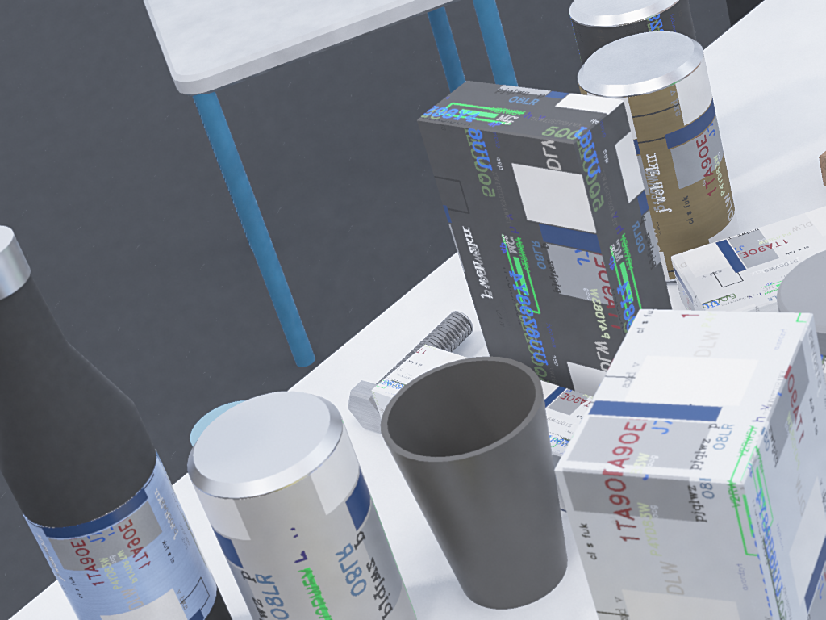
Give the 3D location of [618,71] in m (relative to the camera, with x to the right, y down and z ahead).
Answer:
(0.105, -0.122, 0.861)

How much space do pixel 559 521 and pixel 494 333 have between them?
0.404ft

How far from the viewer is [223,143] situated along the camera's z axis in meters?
2.155

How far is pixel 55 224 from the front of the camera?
2.945m

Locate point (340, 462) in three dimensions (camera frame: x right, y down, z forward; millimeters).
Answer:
(-29, 61, 669)

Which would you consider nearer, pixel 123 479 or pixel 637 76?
pixel 123 479

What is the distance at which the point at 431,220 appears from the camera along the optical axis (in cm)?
258.6

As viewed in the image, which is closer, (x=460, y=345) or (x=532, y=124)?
(x=532, y=124)

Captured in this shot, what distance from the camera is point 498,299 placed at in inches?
31.57

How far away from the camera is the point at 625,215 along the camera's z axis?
74.1 cm

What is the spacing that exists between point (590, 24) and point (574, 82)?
76.36 inches

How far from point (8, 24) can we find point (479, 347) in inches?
127.26

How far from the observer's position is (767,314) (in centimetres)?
58.4

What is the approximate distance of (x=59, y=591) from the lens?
0.833m

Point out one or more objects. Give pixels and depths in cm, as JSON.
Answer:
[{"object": "can", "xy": [669, 136], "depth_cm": 85.6}, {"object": "box", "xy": [547, 224], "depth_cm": 74.6}]

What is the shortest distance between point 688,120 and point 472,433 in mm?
219

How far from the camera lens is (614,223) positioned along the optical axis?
0.736m

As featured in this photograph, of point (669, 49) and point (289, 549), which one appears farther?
point (669, 49)
